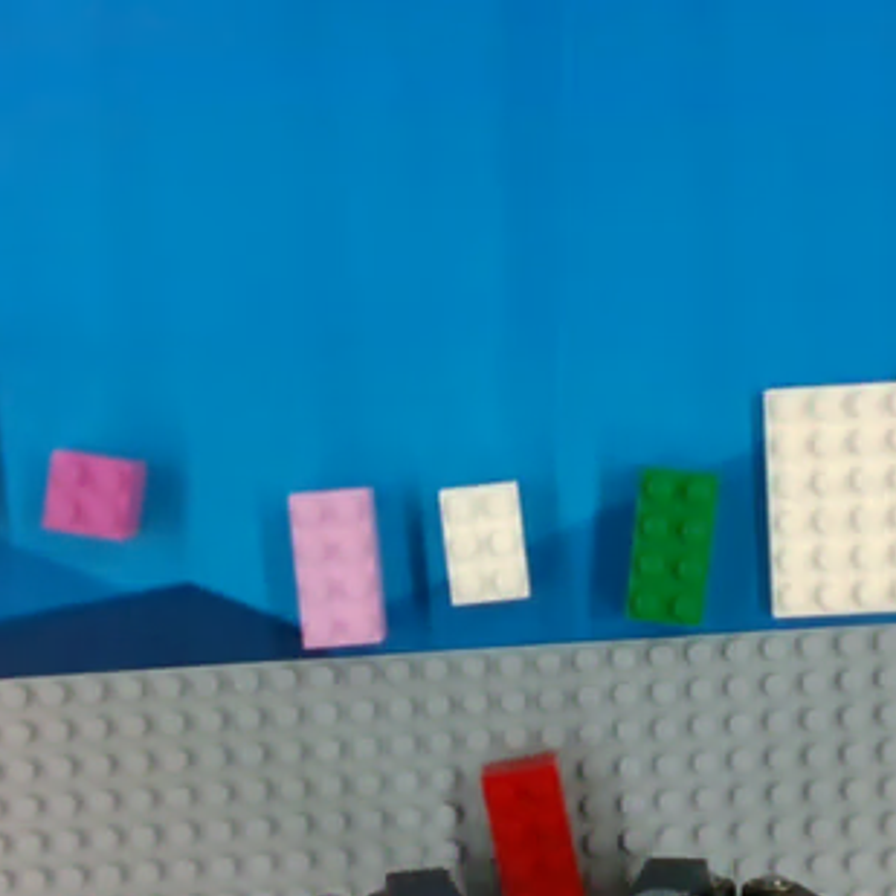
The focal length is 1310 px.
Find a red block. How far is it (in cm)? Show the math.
Pixel: (543, 888)
Endpoints: (496, 847), (570, 833)
Apparent size = √((570 − 496)² + (847 − 833)²) = 75 px
True size ≈ 1.6 cm
Distance from the camera = focal length × true size ÷ apparent size = 1310 × 1.6 ÷ 75 = 27.9 cm
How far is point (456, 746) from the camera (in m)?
0.28
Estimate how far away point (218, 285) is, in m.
0.27
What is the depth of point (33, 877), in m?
0.28
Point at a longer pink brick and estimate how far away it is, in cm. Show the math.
Pixel: (332, 517)
Endpoints: (329, 490), (346, 646)
Apparent size = √((346 − 329)² + (646 − 490)²) = 157 px
True size ≈ 3.2 cm
Distance from the camera = focal length × true size ÷ apparent size = 1310 × 3.2 ÷ 157 = 26.7 cm
